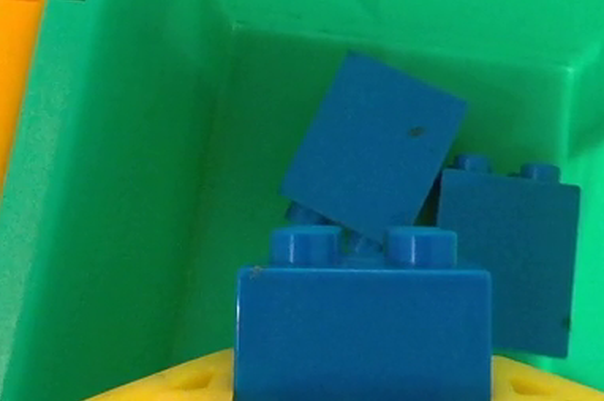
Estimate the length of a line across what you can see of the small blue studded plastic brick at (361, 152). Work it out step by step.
Physical size: about 3.1 cm
Opposite edges: (308, 127), (431, 186)
Apparent size = sqrt((431 - 308)^2 + (186 - 127)^2) = 136 px
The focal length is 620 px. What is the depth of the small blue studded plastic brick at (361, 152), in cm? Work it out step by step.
Distance = focal length * physical size / apparent size = 620 * 3.1 / 136 = 14.1 cm
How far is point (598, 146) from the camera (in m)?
0.147
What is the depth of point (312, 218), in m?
0.144
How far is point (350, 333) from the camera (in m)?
0.074
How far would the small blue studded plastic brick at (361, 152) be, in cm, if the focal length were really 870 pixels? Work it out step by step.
Distance = focal length * physical size / apparent size = 870 * 3.1 / 136 = 19.8 cm
